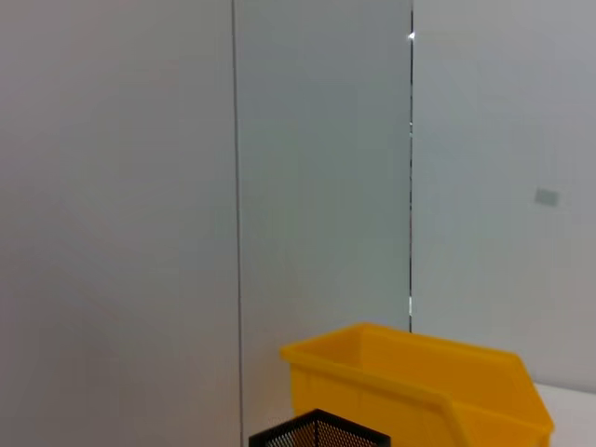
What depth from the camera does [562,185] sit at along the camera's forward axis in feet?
2.612

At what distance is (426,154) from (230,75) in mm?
425

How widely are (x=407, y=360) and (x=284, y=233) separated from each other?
0.643 ft

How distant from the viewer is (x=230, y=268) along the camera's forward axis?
1.909ft

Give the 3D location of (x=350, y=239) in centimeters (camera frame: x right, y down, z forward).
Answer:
(8.0, 1.8, 76.6)

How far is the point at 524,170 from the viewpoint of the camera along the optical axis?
2.691ft

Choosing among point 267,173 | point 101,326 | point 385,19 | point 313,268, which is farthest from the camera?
point 385,19

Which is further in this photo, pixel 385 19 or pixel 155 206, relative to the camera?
pixel 385 19

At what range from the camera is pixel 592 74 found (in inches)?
30.09

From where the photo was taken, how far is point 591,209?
779mm

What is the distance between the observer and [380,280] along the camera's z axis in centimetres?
83.9

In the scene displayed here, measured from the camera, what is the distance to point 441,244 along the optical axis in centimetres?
89.4

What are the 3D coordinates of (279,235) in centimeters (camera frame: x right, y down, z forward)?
(-1.4, 1.0, 64.4)

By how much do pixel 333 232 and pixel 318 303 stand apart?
0.307 ft

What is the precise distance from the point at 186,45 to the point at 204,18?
0.037m

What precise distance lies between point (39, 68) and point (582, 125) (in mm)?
680

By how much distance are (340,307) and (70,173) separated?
1.373 ft

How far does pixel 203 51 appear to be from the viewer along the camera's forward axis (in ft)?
1.776

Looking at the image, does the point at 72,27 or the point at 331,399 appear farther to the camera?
the point at 331,399

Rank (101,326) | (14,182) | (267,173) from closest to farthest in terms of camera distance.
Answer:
(14,182)
(101,326)
(267,173)

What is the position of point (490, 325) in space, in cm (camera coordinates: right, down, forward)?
(30.1, 15.1, 86.6)

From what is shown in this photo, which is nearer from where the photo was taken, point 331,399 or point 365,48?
point 331,399

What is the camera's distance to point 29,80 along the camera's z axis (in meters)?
0.413
